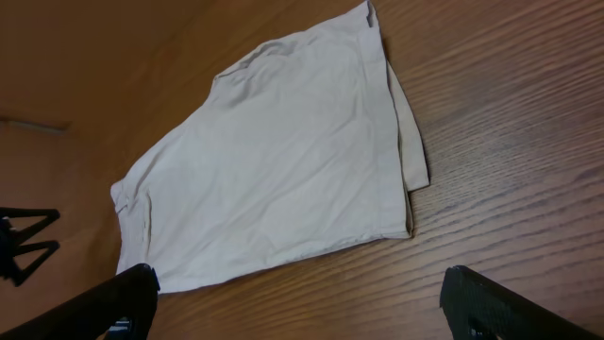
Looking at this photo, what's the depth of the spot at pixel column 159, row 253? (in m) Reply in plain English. Estimated at 0.48 meters.
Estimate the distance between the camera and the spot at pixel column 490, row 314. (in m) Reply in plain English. I'd estimate 0.07 meters.
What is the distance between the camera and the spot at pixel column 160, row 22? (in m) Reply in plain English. Maybe 0.66 meters.
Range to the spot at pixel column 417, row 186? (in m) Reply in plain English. The camera is 0.31 meters from the spot at pixel column 417, row 186.
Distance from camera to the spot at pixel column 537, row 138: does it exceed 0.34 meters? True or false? false
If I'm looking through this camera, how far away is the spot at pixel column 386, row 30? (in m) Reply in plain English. The spot at pixel column 386, row 30 sits about 0.38 meters away.
